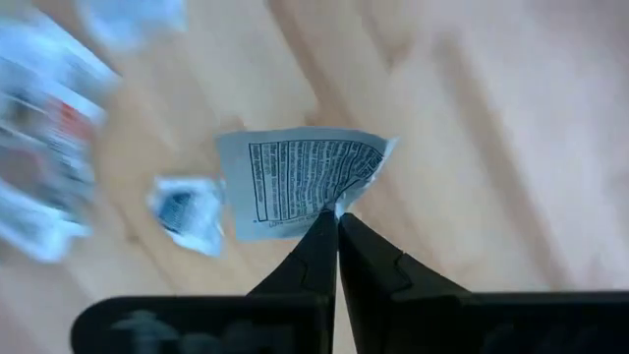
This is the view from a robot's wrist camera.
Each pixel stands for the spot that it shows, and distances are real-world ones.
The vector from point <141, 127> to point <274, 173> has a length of 0.108 m.
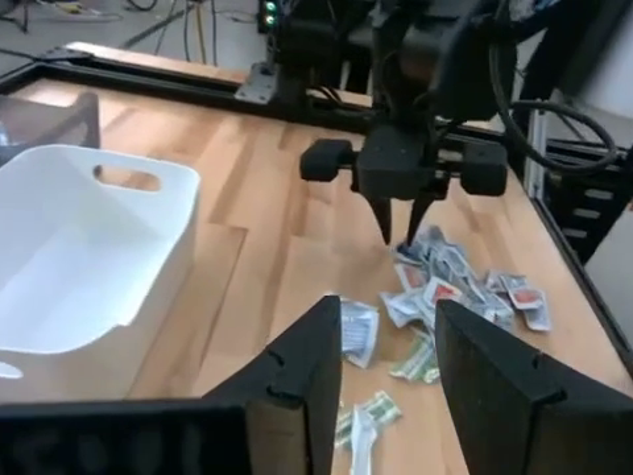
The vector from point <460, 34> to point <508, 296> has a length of 0.257 m.
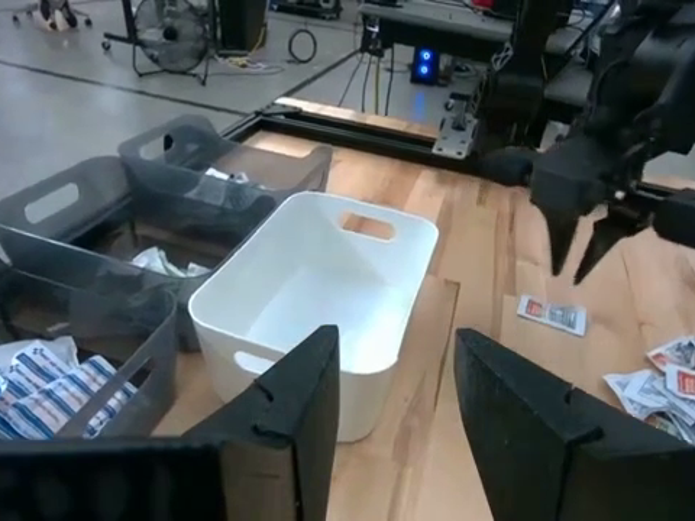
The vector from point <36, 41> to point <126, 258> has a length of 4.896 m.
